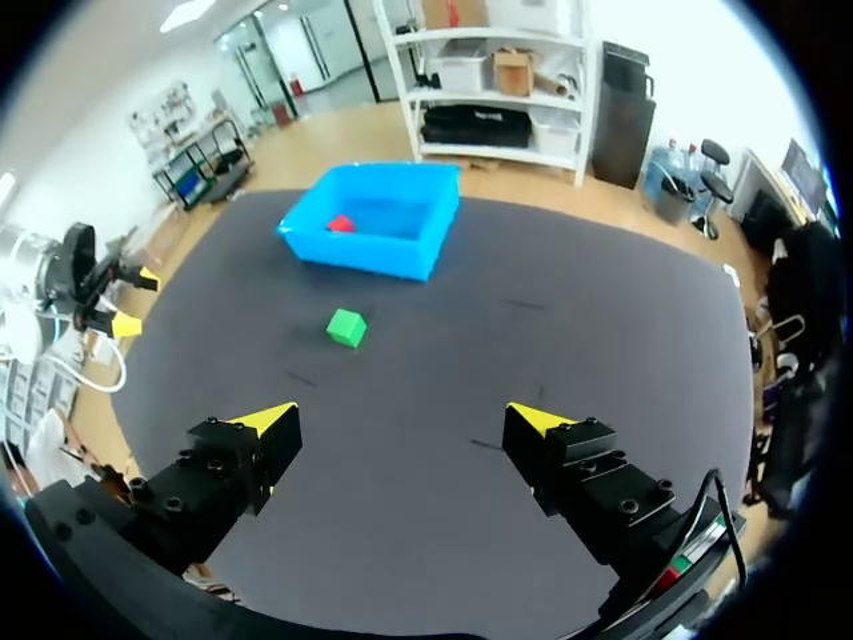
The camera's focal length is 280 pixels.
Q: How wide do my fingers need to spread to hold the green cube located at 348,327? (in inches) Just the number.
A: 1.6
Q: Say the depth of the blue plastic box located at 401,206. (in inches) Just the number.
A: 17.3
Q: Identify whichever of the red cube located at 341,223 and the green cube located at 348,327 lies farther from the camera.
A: red cube
